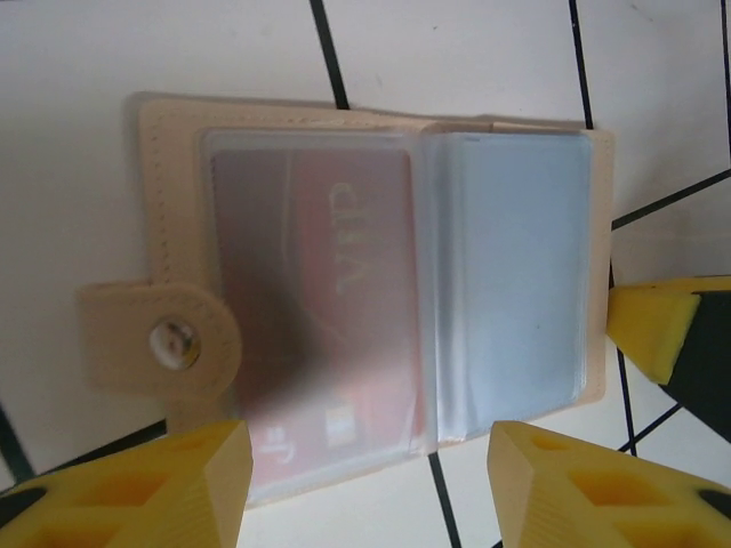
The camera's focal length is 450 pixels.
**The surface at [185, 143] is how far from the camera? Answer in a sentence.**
The z-distance from the camera to the surface at [185, 143] is 10.5 cm.

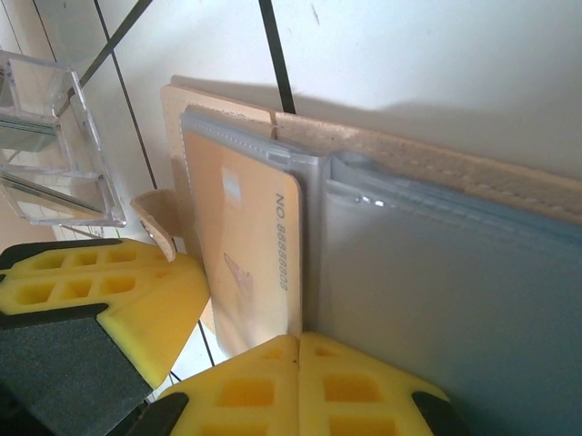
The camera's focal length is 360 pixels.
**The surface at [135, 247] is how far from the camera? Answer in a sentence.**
The z-distance from the camera to the surface at [135, 247] is 13.8 cm.

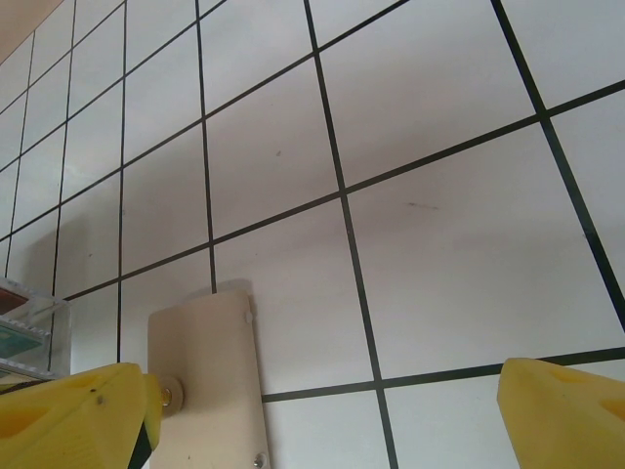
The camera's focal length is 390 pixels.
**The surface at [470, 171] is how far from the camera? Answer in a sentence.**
The z-distance from the camera to the surface at [470, 171] is 17.8 cm.

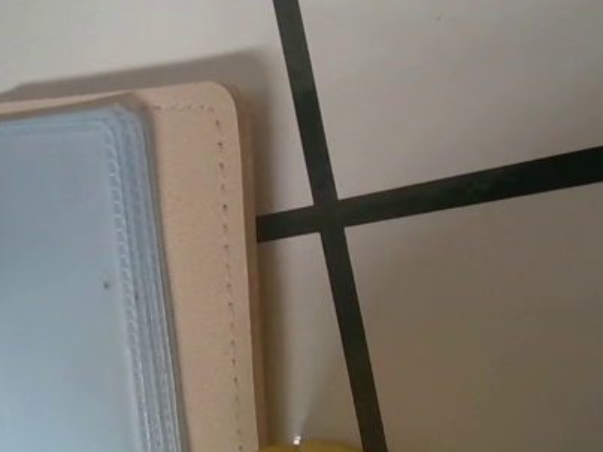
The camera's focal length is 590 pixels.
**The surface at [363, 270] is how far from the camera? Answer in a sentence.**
The z-distance from the camera to the surface at [363, 270] is 8.1 cm.

